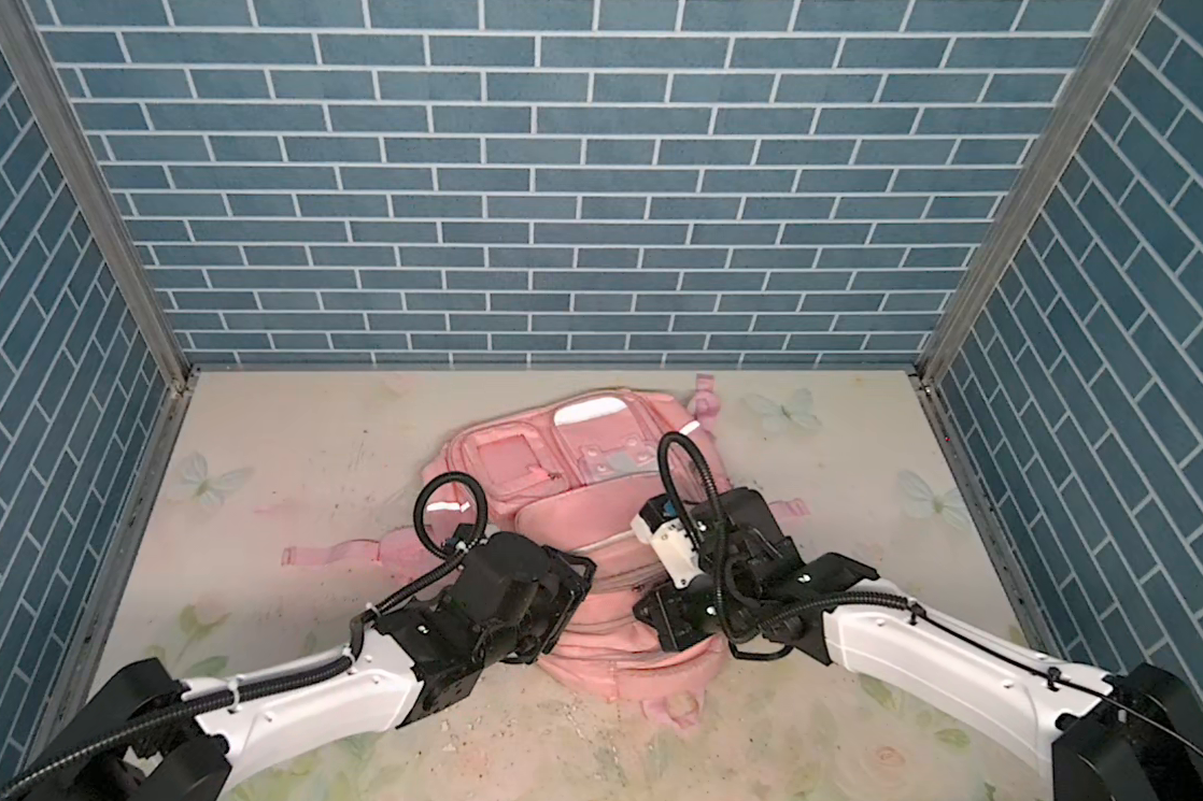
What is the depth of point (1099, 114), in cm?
92.3
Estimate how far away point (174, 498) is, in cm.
108.2
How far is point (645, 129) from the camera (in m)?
0.96
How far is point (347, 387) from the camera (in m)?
1.23
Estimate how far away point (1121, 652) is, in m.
0.89
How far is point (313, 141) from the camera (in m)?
0.98
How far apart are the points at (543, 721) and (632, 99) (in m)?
0.73
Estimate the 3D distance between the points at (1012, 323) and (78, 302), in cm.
123.8
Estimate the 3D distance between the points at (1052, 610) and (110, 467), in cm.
125.0
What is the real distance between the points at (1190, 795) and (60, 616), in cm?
107.8
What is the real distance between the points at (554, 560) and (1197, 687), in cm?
65.2
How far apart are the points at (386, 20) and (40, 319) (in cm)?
52.8
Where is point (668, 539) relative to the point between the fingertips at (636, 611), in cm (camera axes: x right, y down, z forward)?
2.3, -8.7, -6.8
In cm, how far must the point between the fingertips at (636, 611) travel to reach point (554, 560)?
15.1
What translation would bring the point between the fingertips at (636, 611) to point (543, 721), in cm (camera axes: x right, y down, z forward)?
-10.1, 12.9, 2.2
